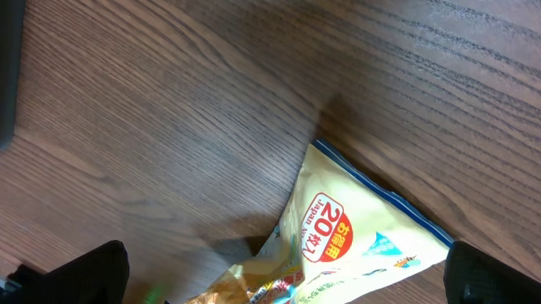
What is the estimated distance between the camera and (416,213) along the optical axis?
0.20m

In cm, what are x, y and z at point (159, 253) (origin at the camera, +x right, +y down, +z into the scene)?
(-11.0, 10.1, 30.3)

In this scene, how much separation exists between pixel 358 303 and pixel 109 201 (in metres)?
0.25

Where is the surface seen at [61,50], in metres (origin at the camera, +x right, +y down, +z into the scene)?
(-0.150, -0.073, 0.220)

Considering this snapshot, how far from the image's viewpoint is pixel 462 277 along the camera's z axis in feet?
0.26

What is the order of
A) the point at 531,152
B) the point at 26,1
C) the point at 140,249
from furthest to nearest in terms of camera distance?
1. the point at 140,249
2. the point at 26,1
3. the point at 531,152

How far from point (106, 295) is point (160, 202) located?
0.19 m

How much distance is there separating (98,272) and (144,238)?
0.764 feet

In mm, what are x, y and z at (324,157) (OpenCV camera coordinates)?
(34, 3, 191)

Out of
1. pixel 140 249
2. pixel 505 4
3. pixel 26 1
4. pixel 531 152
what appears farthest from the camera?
pixel 140 249

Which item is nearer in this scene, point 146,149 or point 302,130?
point 302,130

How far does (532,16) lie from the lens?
149 mm

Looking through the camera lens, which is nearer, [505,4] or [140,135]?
[505,4]

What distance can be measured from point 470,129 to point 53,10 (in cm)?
28.4

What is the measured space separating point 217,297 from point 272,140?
0.12 metres

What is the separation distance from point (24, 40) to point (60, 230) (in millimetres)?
195

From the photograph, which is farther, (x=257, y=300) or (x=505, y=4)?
(x=257, y=300)

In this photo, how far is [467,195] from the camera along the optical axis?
20.2 centimetres

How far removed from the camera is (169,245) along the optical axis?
0.29 m

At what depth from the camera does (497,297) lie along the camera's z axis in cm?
6.5

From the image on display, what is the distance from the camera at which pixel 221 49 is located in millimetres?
194

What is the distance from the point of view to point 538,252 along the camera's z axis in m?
0.21

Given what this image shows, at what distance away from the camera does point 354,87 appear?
186 mm
